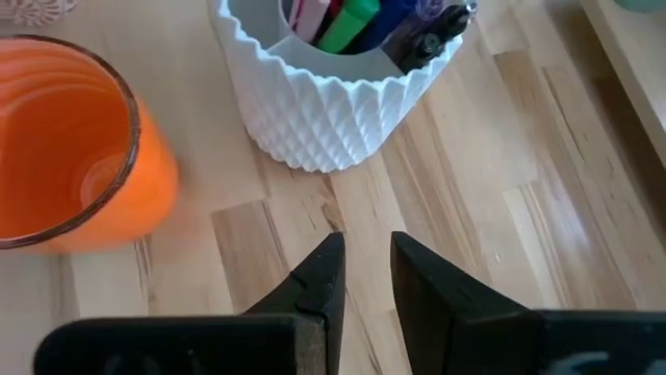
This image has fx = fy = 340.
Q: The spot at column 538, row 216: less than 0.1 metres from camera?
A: No.
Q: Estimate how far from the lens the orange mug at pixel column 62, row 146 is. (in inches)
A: 7.6 inches.
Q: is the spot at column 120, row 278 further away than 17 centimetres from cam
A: Yes.
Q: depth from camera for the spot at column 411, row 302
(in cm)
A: 8.4 centimetres.
